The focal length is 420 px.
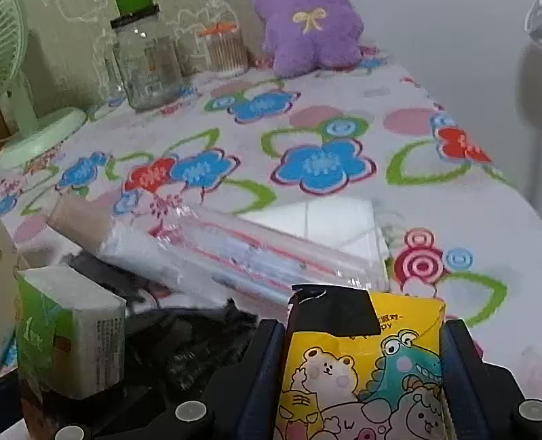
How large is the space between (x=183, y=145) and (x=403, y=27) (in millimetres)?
446

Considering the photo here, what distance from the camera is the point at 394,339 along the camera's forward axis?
10.8cm

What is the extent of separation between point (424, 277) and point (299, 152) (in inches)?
7.00

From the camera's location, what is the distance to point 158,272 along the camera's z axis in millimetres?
225

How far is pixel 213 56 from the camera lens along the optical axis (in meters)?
0.599

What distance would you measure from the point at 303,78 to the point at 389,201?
12.16 inches

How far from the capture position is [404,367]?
0.328 feet

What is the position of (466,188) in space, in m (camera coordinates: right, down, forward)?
(0.131, -0.022, 0.260)

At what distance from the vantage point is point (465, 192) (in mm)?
255

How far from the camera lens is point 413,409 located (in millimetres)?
92

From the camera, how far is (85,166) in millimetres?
459

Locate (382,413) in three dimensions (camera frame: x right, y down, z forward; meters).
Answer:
(0.026, 0.049, 0.094)

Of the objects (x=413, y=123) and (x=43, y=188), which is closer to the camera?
(x=413, y=123)

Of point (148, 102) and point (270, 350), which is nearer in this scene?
point (270, 350)

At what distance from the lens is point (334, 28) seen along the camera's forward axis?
0.506m

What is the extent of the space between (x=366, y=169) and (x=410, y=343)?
0.708 ft

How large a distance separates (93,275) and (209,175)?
0.157 meters

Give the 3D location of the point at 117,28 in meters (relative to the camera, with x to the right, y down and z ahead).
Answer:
(-0.222, -0.257, 0.506)

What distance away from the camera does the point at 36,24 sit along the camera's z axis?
615 mm

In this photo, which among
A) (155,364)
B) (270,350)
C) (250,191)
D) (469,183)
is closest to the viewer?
(270,350)

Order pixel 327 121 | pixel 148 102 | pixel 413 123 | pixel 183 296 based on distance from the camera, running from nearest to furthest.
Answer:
1. pixel 183 296
2. pixel 413 123
3. pixel 327 121
4. pixel 148 102

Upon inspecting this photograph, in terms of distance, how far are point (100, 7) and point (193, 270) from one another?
61.8 cm

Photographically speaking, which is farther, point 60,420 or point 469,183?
point 469,183
